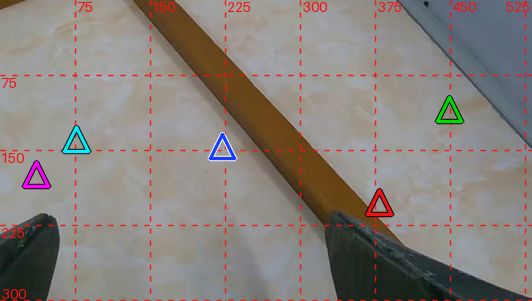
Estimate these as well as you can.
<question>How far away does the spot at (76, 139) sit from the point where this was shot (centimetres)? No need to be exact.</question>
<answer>26 cm</answer>
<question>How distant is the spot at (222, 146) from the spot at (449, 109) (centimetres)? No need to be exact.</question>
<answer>14 cm</answer>
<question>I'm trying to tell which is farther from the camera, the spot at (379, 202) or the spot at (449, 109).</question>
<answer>the spot at (449, 109)</answer>
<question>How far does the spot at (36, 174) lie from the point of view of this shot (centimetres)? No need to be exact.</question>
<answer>24 cm</answer>
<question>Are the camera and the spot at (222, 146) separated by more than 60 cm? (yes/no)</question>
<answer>no</answer>
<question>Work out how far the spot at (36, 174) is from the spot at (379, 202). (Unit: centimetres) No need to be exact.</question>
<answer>19 cm</answer>
